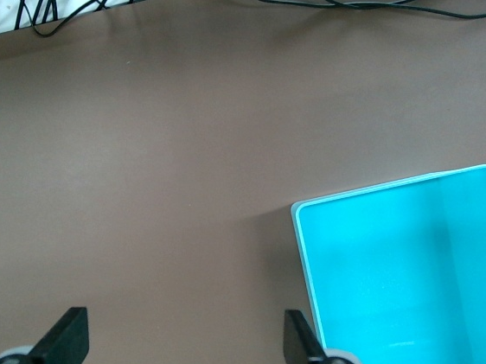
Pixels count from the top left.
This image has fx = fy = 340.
(1) how far forward must the claw go to be level with the turquoise bin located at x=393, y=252
(Unit: m) Just the number.
Solution: 0.330
(2) Could you tell me how far to the left or right the turquoise bin is from the fingers (m)? Just the number. Positive means left.
Solution: -0.288
